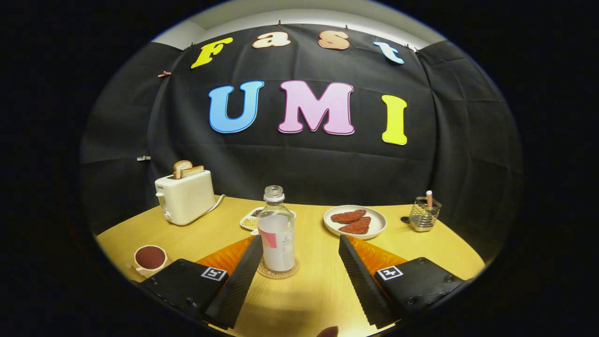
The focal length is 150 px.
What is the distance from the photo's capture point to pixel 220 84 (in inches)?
23.97

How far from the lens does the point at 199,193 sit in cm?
43.4

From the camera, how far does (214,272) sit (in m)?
0.062

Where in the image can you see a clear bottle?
(277, 229)

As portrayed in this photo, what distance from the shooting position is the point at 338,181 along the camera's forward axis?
2.242ft

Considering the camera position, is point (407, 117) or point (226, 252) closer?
point (226, 252)

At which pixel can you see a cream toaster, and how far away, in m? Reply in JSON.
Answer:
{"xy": [186, 197], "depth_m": 0.368}

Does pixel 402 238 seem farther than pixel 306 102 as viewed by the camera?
No

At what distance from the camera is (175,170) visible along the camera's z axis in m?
0.396

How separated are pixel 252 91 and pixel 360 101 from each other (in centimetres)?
51.6

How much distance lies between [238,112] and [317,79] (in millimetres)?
422

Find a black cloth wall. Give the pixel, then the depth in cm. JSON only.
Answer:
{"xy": [299, 168], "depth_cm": 68.1}

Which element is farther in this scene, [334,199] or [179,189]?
[334,199]

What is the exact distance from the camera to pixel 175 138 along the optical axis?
0.687 metres

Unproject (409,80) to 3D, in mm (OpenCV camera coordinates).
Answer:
(615, -626, 549)

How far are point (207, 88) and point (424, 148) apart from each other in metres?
1.265

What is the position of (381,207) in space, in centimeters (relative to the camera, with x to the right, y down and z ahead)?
(30.5, 14.8, 53.2)

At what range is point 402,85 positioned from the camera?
563mm

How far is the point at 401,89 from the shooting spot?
0.570 m

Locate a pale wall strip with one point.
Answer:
(309, 16)

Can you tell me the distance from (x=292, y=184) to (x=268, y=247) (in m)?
0.500

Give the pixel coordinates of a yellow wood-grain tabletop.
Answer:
(309, 290)
